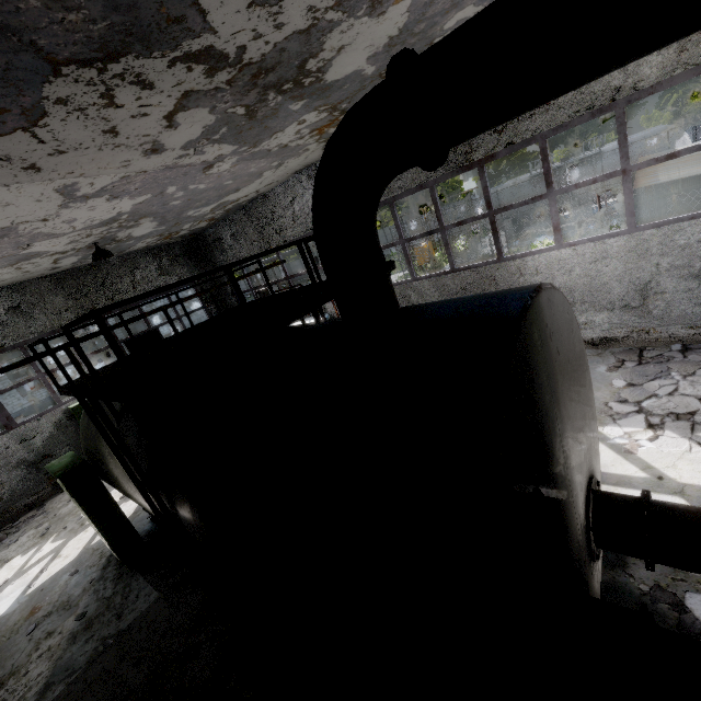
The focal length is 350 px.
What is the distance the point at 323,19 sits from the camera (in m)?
4.07

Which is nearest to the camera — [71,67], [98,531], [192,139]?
[71,67]

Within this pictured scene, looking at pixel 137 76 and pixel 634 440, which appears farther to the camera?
pixel 634 440

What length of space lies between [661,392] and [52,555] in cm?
1388

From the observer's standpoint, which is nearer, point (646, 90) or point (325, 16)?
point (325, 16)

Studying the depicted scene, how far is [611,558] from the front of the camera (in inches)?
167

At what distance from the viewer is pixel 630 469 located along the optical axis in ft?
17.3

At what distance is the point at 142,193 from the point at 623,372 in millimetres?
11007

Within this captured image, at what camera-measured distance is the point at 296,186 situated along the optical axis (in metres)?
11.6

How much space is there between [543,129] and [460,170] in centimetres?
186

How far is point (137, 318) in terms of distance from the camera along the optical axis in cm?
890

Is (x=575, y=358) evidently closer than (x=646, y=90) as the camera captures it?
Yes

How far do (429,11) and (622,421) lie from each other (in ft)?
23.2

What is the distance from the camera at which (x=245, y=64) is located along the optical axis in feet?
14.3

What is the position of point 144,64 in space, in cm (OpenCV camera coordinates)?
(-217, -301, 368)

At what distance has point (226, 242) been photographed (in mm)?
15148

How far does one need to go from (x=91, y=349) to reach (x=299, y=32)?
2970 inches

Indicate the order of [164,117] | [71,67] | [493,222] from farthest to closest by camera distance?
[493,222] > [164,117] > [71,67]

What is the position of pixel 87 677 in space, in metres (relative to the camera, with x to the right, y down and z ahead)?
(-3.94, 4.89, 5.25)

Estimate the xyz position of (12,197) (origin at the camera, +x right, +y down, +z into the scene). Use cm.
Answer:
(-535, -242, 555)

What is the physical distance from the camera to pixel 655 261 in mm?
7211

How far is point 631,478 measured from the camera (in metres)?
5.12

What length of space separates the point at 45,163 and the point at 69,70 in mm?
2186
